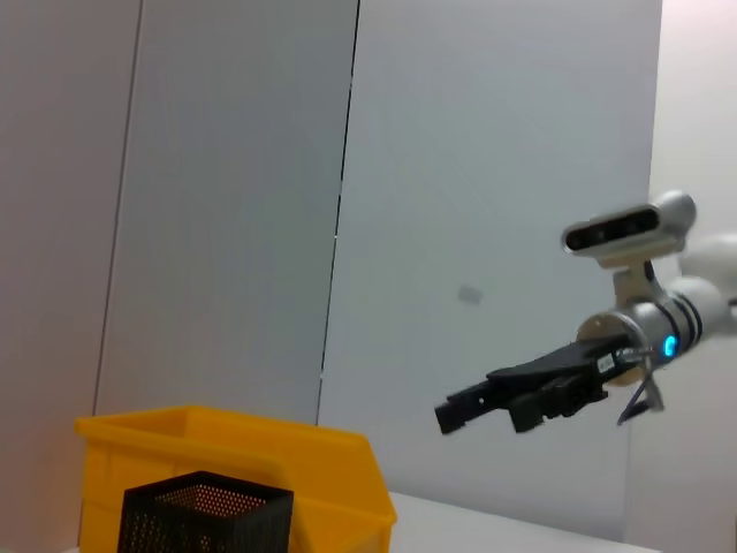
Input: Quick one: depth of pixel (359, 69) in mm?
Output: About 988 mm.
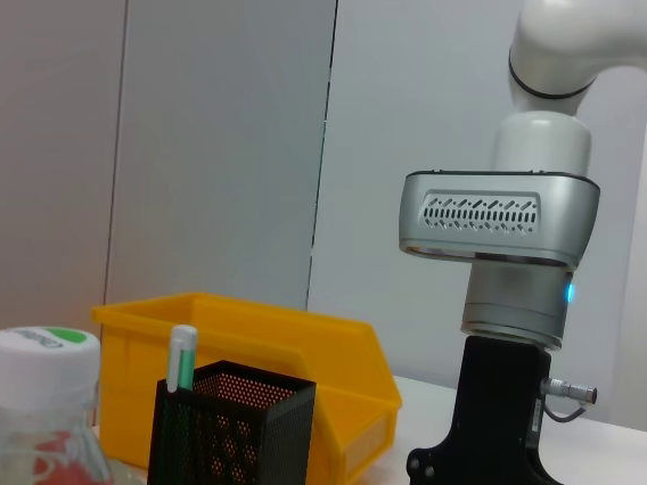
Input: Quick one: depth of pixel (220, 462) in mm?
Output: About 383 mm.
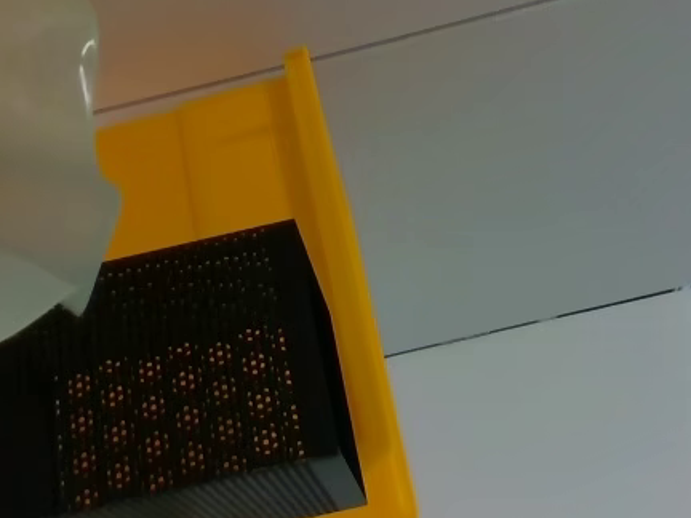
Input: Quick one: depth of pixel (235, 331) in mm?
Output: About 268 mm.
